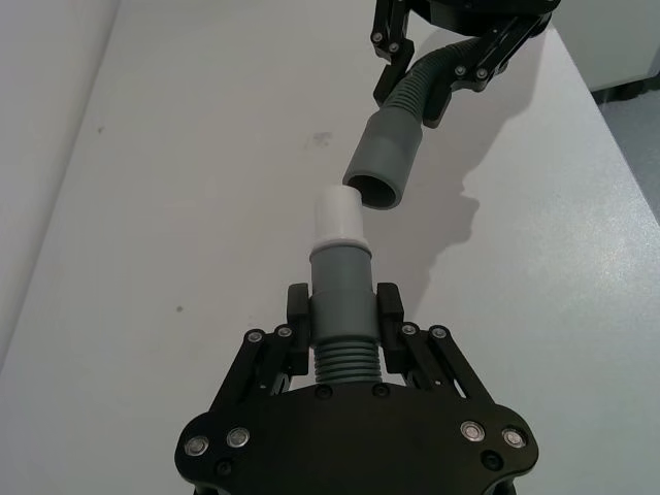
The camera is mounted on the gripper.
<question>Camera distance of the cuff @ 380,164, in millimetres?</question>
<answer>162</answer>
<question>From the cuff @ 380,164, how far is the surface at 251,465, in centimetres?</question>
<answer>11.5</answer>
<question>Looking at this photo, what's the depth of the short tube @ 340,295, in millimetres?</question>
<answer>150</answer>
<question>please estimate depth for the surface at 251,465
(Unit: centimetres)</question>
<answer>9.3</answer>
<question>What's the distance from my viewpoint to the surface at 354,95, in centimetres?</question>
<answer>33.7</answer>
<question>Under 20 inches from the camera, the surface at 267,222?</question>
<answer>Yes</answer>
